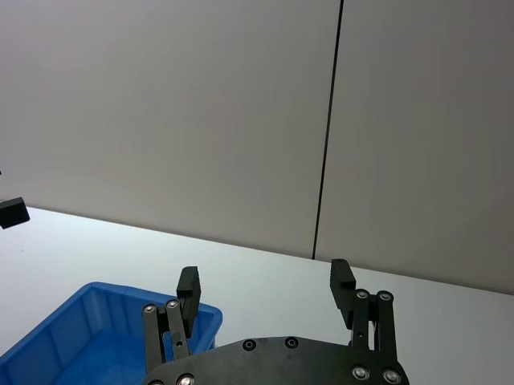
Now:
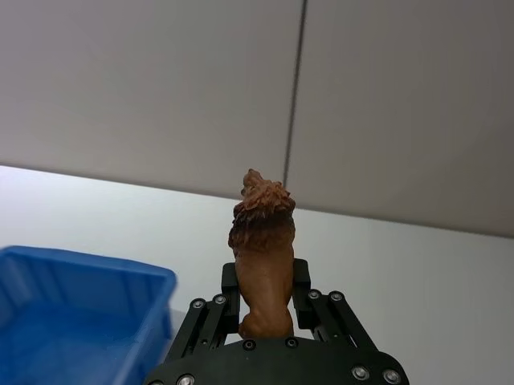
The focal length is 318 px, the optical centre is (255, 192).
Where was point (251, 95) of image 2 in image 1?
[285, 162]
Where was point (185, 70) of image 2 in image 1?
[232, 143]
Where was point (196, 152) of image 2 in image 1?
[237, 209]
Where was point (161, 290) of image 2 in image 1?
[210, 324]
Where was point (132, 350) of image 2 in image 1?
hidden
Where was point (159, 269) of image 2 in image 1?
[208, 307]
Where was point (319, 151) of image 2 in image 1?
[344, 210]
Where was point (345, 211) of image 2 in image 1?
[371, 264]
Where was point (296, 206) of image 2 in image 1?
[325, 259]
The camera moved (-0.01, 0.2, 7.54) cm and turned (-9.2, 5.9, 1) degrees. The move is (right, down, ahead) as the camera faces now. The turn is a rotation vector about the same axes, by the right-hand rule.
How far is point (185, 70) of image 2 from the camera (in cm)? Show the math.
In image 1: (232, 143)
Lens distortion: small
Corrected for the turn = (232, 143) rotated by (9.2, -5.9, -1) degrees = (196, 89)
Disparity in y = 89 - 70 = 19 px
Pixels from centre = 89 - 192 = -103 px
Depth = (focal length * move down - pixels from centre * move ahead) / disparity = (318 * 0.2 - (-103) * 7.54) / 19 = (63.6 - (-776.62)) / 19 = 840.22 / 19 = 44.2 cm
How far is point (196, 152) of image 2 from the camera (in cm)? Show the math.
In image 1: (237, 209)
Lens distortion: small
Corrected for the turn = (237, 209) rotated by (9.2, -5.9, -1) degrees = (203, 158)
Disparity in x = 203 - 196 = 7 px, too small to triangulate
Depth ≈ 50.9 cm
